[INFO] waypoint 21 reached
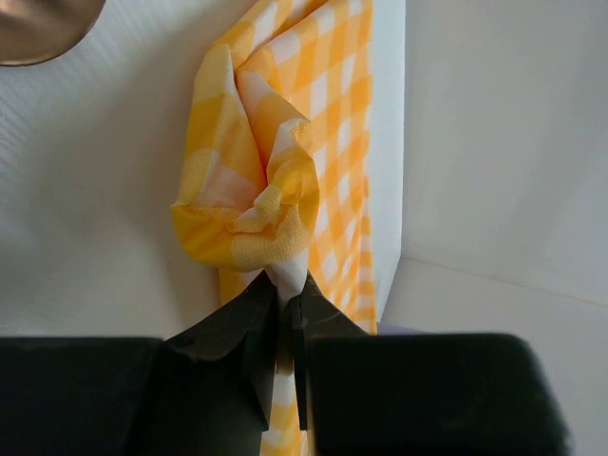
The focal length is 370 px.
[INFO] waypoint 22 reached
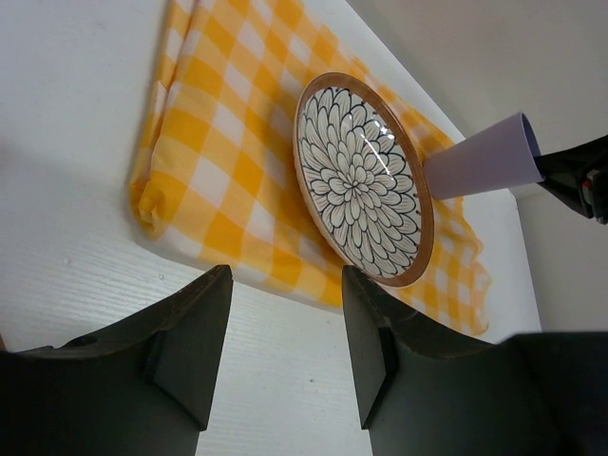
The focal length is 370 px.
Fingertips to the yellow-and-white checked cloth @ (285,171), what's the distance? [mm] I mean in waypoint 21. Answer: 49
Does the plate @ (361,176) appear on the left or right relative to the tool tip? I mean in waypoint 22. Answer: right
